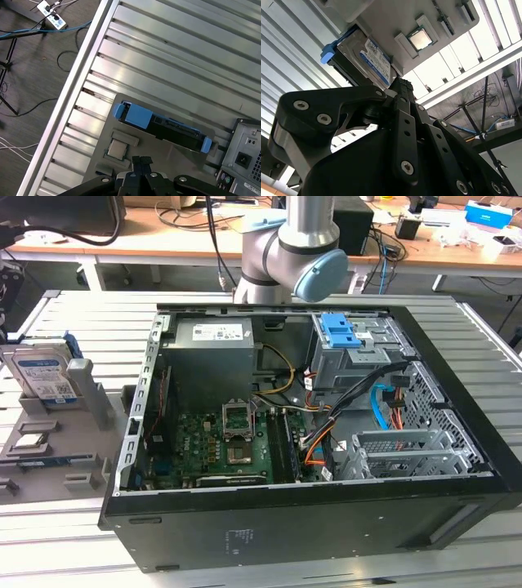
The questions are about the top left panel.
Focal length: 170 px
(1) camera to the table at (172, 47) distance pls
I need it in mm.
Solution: About 355 mm
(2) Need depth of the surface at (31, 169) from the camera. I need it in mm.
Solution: About 336 mm
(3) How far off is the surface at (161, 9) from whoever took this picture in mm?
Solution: About 357 mm
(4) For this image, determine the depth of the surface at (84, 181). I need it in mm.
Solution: About 329 mm
